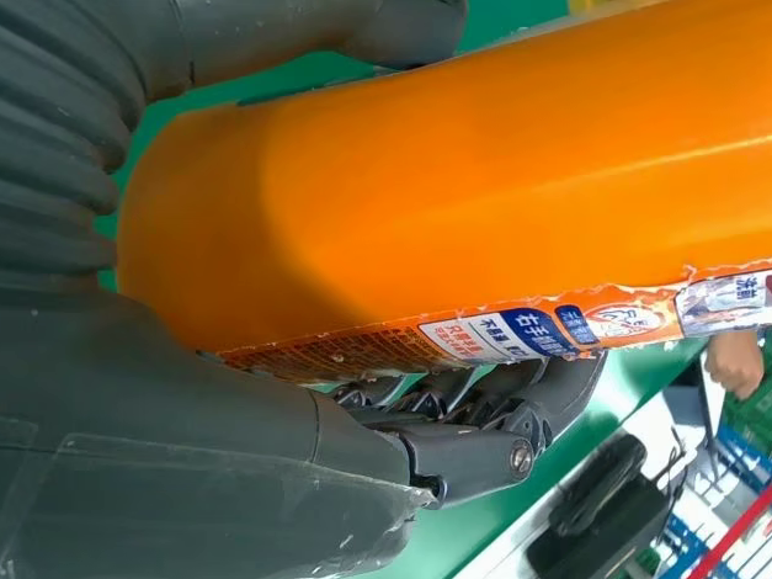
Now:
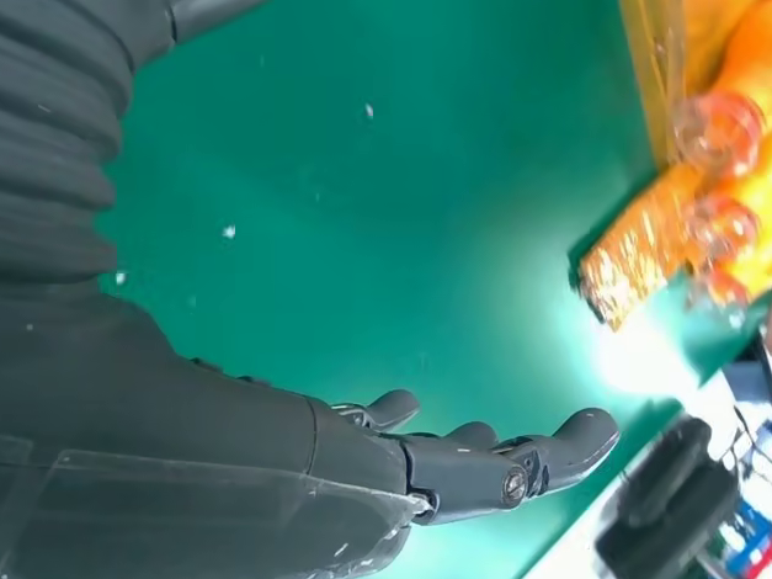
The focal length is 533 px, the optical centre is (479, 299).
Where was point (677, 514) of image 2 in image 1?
[607, 526]
